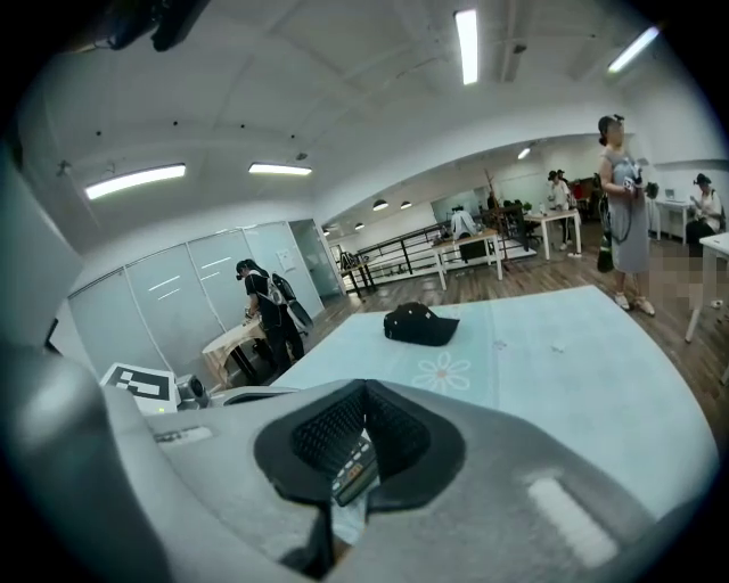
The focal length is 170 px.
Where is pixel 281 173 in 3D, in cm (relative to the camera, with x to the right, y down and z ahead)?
(-204.4, -283.5, 332.0)

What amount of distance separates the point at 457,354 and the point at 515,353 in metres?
0.159

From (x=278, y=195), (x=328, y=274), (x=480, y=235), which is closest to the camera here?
(x=480, y=235)

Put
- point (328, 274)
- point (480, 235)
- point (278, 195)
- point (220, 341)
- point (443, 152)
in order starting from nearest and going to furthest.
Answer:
1. point (220, 341)
2. point (480, 235)
3. point (443, 152)
4. point (278, 195)
5. point (328, 274)

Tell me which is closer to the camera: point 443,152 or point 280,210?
point 443,152

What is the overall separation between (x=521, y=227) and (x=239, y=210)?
17.772 feet

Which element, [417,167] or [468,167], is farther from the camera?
[468,167]

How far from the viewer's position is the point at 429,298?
256.0 cm

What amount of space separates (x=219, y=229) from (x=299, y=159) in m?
1.810

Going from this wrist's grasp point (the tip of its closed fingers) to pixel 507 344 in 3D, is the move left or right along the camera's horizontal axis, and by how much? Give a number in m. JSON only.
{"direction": "right", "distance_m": 0.394}

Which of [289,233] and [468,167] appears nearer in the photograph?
[289,233]

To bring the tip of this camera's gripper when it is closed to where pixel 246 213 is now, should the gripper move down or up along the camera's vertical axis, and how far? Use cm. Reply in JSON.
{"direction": "up", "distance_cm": 161.6}

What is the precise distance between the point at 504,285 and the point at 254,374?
3.803m

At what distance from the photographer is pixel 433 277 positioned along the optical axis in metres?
3.410

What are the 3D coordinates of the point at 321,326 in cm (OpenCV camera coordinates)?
(-90.4, 63.0, 322.2)

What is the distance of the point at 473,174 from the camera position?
15.188ft

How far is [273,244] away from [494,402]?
153.50 inches

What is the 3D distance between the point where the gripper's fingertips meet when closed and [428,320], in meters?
0.492

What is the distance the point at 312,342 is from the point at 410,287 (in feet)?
6.836

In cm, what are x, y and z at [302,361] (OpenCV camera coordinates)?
(-28.7, 29.5, 69.1)

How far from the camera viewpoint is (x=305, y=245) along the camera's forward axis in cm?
430.6

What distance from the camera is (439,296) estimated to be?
2.507 m

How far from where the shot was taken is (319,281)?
15.327 feet

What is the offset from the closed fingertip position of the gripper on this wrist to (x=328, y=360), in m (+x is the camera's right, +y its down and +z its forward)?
(-0.152, 0.212, 0.541)

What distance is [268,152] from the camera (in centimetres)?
240.3

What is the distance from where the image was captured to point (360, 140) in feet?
10.013

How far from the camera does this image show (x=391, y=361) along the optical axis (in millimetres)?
528
